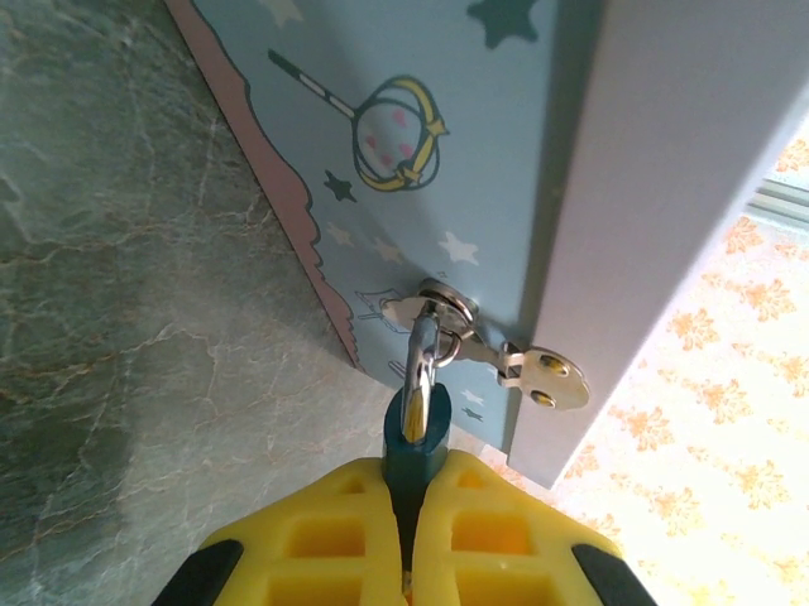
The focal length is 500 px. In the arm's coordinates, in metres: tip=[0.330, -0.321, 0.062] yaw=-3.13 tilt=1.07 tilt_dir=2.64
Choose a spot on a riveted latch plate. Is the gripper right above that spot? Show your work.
Riveted latch plate: pixel (546, 376)
Going straight down, the gripper lands at: (219, 370)
Gap right in the picture: about 0.025 m
Gap up in the picture: about 0.017 m
Picture right, in the arm's axes = (cos(yaw), sin(yaw)) = (cos(-3.13), sin(-3.13)) = (-1.000, -0.012)
Picture up, in the arm's axes = (-sin(yaw), cos(yaw)) = (0.012, -1.000)
Move = gap right * picture right + gap up * picture up = 0.025 * (-1.000, -0.012) + 0.017 * (0.012, -1.000) = (-0.025, -0.017) m
New position = tip + move = (0.330, -0.321) + (-0.025, -0.017) = (0.305, -0.338) m
Length of the move = sqrt((-0.025)^2 + (-0.017)^2) = 0.030 m
Lined up (within 0.02 m)? 0.030 >= 0.02, so no
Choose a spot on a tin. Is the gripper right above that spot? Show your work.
Tin: pixel (381, 76)
Going straight down, the gripper lands at: (219, 370)
Gap right in the picture: about 0.020 m
Gap up in the picture: about 0.067 m
Picture right, in the arm's axes = (cos(yaw), sin(yaw)) = (cos(-3.13), sin(-3.13)) = (-1.000, -0.012)
Picture up, in the arm's axes = (-sin(yaw), cos(yaw)) = (0.012, -1.000)
Move = gap right * picture right + gap up * picture up = 0.020 * (-1.000, -0.012) + 0.067 * (0.012, -1.000) = (-0.019, -0.067) m
New position = tip + move = (0.330, -0.321) + (-0.019, -0.067) = (0.311, -0.388) m
Length of the move = sqrt((-0.019)^2 + (-0.067)^2) = 0.070 m
Lined up (within 0.02 m)? 0.070 >= 0.02, so no
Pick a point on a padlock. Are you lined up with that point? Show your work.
Padlock: pixel (416, 436)
Going straight down, the gripper lands at: (219, 370)
Gap right in the picture: about 0.002 m
Gap up in the picture: about 0.018 m, ignoring height (the point only appears below the landing spot because of the viewpoint)
Picture right, in the arm's axes = (cos(yaw), sin(yaw)) = (cos(-3.13), sin(-3.13)) = (-1.000, -0.012)
Picture up, in the arm's axes = (-sin(yaw), cos(yaw)) = (0.012, -1.000)
Move = gap right * picture right + gap up * picture up = 0.002 * (-1.000, -0.012) + 0.018 * (0.012, -1.000) = (-0.002, -0.018) m
New position = tip + move = (0.330, -0.321) + (-0.002, -0.018) = (0.328, -0.339) m
Length of the move = sqrt((-0.002)^2 + (-0.018)^2) = 0.018 m
Lined up (within 0.02 m)? 0.018 < 0.02, so yes
